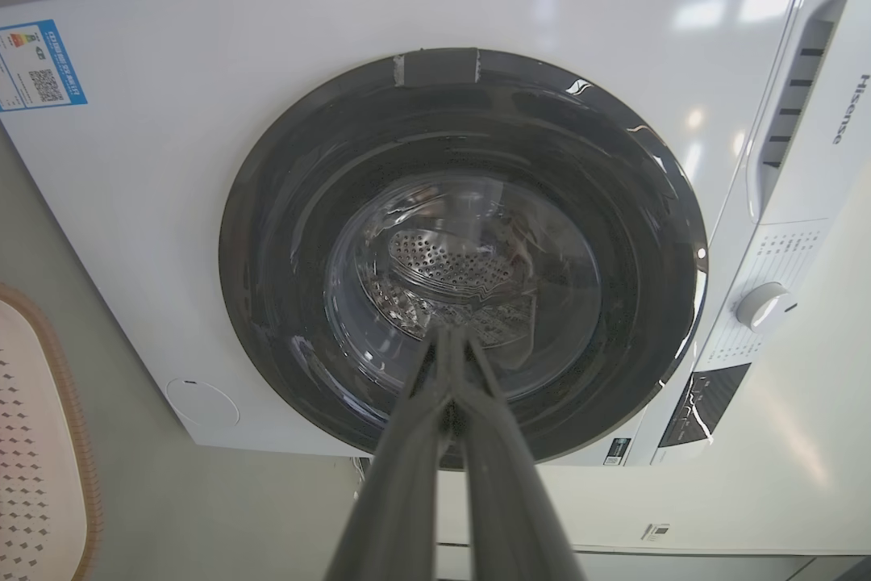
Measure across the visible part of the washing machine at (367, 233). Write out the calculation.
Physical size ~ 78.2 cm
Endpoints: (64, 233), (824, 233)
Size in pixels = 824 - 64 = 760 px
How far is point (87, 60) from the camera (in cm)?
31.3
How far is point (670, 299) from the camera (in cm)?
35.8
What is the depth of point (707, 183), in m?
0.339
